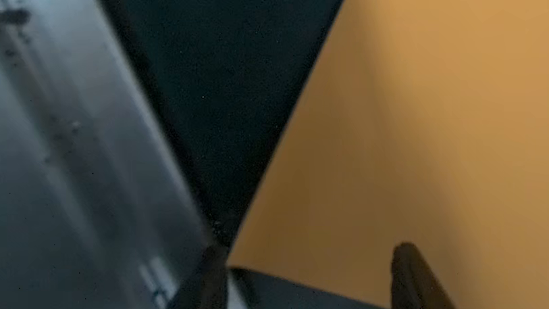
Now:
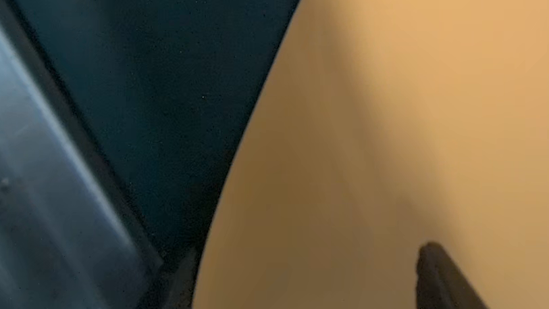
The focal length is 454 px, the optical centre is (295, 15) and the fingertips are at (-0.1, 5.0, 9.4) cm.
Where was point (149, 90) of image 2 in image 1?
[212, 51]
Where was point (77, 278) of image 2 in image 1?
[136, 220]
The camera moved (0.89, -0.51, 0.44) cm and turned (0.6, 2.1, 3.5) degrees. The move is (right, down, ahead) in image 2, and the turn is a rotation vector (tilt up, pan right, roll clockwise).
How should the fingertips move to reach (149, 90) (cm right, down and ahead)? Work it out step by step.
Match in image 1: (212, 51)
Lens distortion: small
Corrected for the turn = (212, 51) rotated by (-0.6, -2.1, -3.5) degrees = (197, 62)
Parallax in x = 197 − 149 = 48 px
Pixels from centre = 197 − 295 = -98 px
Depth = (focal length × move right − pixels from centre × move ahead) / parallax = (454 × 0.89 − (-98) × 0.44) / 48 = (404.06 − (-43.12)) / 48 = 447.18 / 48 = 9.3 cm
Right of the camera = (x − centre x) × depth / focal length = (149 − 295) × 9.3 / 454 = -3.0 cm
Down from the camera = (y − centre y) × depth / focal length = (90 − 15) × 9.3 / 454 = 1.5 cm
Offset = (right, down, depth) − fingertips = (-3.0, 1.5, 9.3) − (-0.1, 5.0, 9.4) = (-2.9, -3.5, -0.1) cm
Between the fingers? no
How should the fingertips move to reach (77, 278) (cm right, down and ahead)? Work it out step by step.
Match in image 1: (136, 220)
Lens distortion: small
Corrected for the turn = (136, 220) rotated by (-0.6, -2.1, -3.5) degrees = (130, 239)
Parallax in x = 130 − 77 = 53 px
Pixels from centre = 130 − 295 = -165 px
Depth = (focal length × move right − pixels from centre × move ahead) / parallax = (454 × 0.89 − (-165) × 0.44) / 53 = (404.06 − (-72.6)) / 53 = 476.66 / 53 = 9.0 cm
Right of the camera ≈ -4.4 cm
Down from the camera ≈ 4.9 cm
Offset = (right, down, depth) − fingertips = (-4.4, 4.9, 9.0) − (-0.1, 5.0, 9.4) = (-4.3, -0.1, -0.4) cm
Between the fingers? maybe
